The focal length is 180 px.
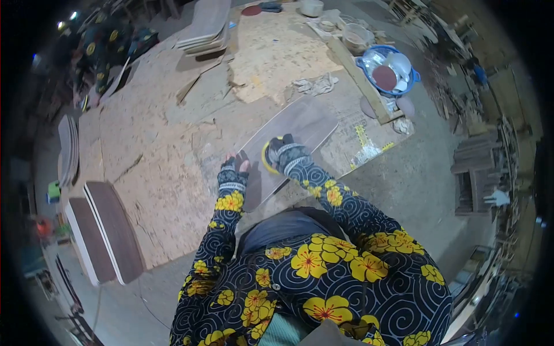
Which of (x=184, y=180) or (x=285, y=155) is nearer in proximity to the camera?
(x=285, y=155)

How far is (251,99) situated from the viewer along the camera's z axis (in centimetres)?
65.1

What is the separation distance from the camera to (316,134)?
59.3 centimetres

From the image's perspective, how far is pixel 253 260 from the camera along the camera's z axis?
29.6cm

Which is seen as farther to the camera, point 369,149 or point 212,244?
point 369,149

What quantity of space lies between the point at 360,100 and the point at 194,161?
29.37 inches

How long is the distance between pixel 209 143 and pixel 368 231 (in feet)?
1.96

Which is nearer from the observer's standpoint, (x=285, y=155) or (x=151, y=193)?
(x=285, y=155)

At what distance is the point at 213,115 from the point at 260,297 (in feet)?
2.09

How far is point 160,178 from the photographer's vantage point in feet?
2.04

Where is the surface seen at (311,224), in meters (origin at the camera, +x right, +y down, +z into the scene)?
(0.090, 0.113, 0.450)

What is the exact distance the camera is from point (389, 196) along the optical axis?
1473 millimetres

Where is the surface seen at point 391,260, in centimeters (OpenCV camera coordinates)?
(16.2, 11.2, 19.3)

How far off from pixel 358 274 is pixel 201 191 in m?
0.60

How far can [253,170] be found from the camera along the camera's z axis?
0.58m

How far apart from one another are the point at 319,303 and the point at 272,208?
0.46 m

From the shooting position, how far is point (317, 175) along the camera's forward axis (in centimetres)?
42.2

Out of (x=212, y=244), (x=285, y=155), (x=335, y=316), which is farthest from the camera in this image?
(x=285, y=155)

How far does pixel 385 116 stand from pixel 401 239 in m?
0.59

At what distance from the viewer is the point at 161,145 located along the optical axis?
2.059 ft

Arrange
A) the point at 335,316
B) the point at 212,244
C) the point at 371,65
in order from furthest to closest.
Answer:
the point at 371,65 → the point at 212,244 → the point at 335,316

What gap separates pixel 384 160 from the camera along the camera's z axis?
4.846 feet

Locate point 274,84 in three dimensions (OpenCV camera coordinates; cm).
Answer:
(-0.9, -39.9, 65.2)
